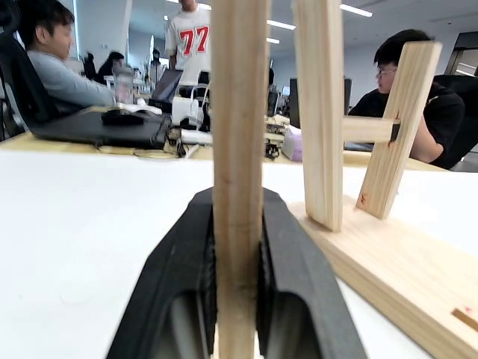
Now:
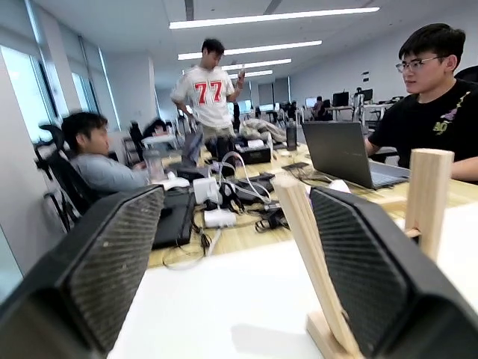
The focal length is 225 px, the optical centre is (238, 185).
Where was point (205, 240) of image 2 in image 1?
[182, 147]
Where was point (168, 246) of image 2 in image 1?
[138, 147]
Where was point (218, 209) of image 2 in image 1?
[196, 130]
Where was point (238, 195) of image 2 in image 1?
hidden
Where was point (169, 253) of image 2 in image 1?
[139, 150]
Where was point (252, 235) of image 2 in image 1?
hidden
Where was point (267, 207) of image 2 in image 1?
hidden
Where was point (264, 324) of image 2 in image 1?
hidden
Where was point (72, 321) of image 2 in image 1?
on the gripper
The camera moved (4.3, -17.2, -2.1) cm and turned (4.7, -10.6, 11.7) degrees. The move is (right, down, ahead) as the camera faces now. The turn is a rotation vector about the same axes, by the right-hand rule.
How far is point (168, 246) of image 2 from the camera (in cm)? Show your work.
Match in image 1: (138, 147)
Lens distortion: small
Corrected for the turn = (138, 147) rotated by (-4.7, 10.6, -11.7) degrees = (182, 183)
Disparity in y = 183 - 246 = -63 px
Pixels from centre = 183 - 185 = -2 px
Depth = (focal length * move down - pixels from centre * move ahead) / disparity = (225 * (-17.2) - (-2) * (-2.1)) / (-63) = (-3870 - 4.2) / (-63) = -3874.2 / (-63) = 61.5 cm
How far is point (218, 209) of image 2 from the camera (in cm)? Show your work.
Match in image 1: (196, 130)
Lens distortion: small
Corrected for the turn = (196, 130) rotated by (-4.7, 10.6, -11.7) degrees = (230, 155)
Disparity in y = 155 - 209 = -54 px
Pixels from centre = 155 - 185 = -30 px
Depth = (focal length * move down - pixels from centre * move ahead) / disparity = (225 * (-17.2) - (-30) * (-2.1)) / (-54) = (-3870 - 63) / (-54) = -3933 / (-54) = 72.8 cm
